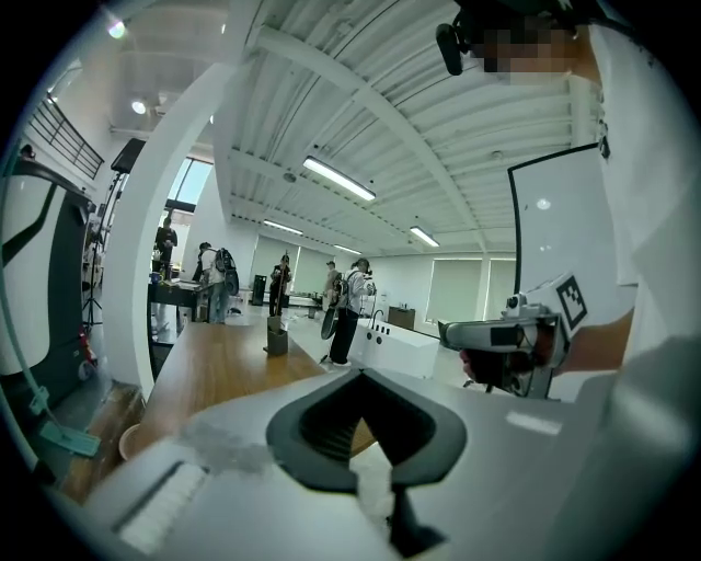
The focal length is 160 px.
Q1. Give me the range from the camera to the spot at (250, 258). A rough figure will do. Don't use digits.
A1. five hundred centimetres

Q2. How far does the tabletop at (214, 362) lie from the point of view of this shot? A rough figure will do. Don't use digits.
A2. forty-seven centimetres

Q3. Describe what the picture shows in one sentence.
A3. A fisheye view past a dark gripper shows a bright white room with a wooden surface, several people standing in the background, and someone at the right holding a handheld device.

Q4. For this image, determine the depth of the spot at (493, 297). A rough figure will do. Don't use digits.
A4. three hundred fifty-three centimetres

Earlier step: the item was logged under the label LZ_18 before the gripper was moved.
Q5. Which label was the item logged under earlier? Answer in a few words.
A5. Label LZ_18

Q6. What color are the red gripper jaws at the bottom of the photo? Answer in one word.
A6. Black

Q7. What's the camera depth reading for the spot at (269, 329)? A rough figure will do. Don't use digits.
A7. sixty-nine centimetres

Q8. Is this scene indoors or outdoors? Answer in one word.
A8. Indoors

